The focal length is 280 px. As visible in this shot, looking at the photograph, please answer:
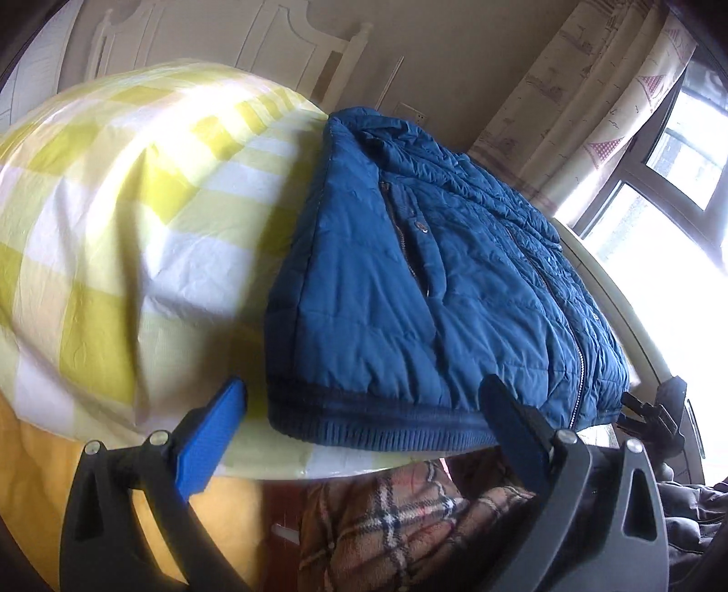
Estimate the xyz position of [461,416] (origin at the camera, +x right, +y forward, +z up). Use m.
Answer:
(0.048, 0.125, -0.058)

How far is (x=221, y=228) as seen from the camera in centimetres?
14.8

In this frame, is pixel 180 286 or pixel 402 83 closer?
pixel 180 286

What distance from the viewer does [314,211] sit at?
15.2 cm

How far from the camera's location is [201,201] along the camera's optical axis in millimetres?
157

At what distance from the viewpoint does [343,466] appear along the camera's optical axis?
11.9 centimetres

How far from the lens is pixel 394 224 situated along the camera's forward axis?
0.695ft

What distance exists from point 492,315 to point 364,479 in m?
0.177

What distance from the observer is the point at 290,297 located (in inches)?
4.44

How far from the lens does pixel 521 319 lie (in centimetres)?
17.9

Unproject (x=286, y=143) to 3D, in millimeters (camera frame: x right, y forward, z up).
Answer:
(-94, 297, 191)

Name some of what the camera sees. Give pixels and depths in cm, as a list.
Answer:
- bed (137,219): 11.2 cm

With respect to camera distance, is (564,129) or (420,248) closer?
(420,248)

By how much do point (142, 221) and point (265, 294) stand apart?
85mm

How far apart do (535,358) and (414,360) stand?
10.7cm

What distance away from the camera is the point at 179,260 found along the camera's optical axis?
4.74 inches

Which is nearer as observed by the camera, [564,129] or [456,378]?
[456,378]

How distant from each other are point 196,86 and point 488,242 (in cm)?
37.3
